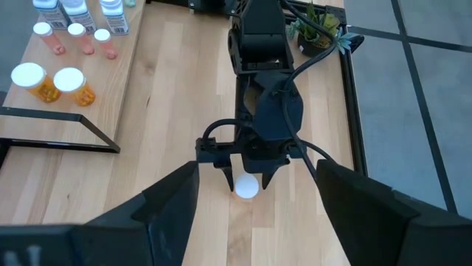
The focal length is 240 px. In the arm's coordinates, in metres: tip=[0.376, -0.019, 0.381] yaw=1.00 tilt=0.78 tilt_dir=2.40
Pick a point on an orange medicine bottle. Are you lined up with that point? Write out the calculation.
Orange medicine bottle: at (71, 83)
Going straight down, the gripper lands at: (208, 218)
Error right in the image ≈ -0.246 m
Error up in the image ≈ 0.201 m
Image right, in the arm's axes = (cos(yaw), sin(yaw)) = (cos(1.00), sin(1.00)) = (0.540, 0.841)
Image up, in the arm's axes = (-sin(yaw), cos(yaw)) = (-0.841, 0.540)
Move = error right × image right + error up × image up = -0.246 × (0.540, 0.841) + 0.201 × (-0.841, 0.540) = (-0.302, -0.098) m
Target = tip + move = (0.376, -0.019) + (-0.302, -0.098) = (0.074, -0.117) m
Length of the move = √((-0.302)² + (-0.098)²) = 0.318 m
Lined up (within 0.02 m)? 0.318 ≥ 0.02, so no
